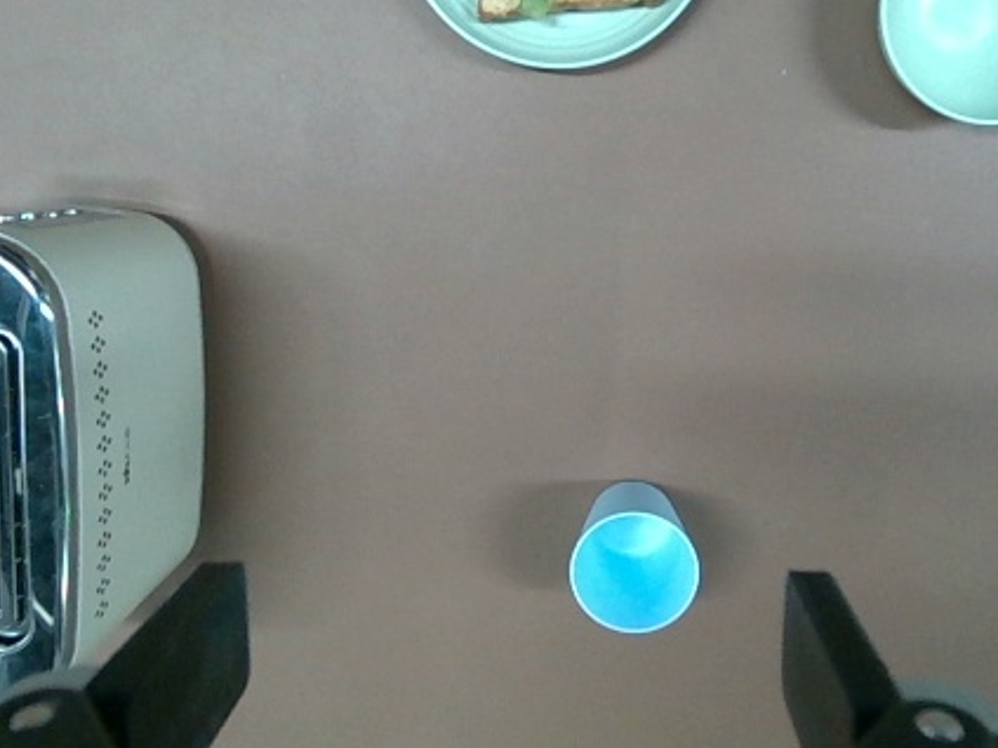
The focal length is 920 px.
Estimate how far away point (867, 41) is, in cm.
58.5
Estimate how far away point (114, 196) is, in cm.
60.5
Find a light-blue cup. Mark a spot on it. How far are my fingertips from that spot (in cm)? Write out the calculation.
Where the fingertips would meet: at (517, 620), depth ≈ 16.4 cm
Light-blue cup: at (631, 570), depth ≈ 59.9 cm
Ahead = object depth − fingertip depth = 59.9 − 16.4 = 43.5 cm
Right of the fingertips ≈ 4.8 cm
Down from the fingertips ≈ 13.1 cm
Distance = √(ahead² + right² + down²) = √(43.5² + 4.8² + 13.1²) = 45.7 cm
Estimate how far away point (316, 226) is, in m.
0.607
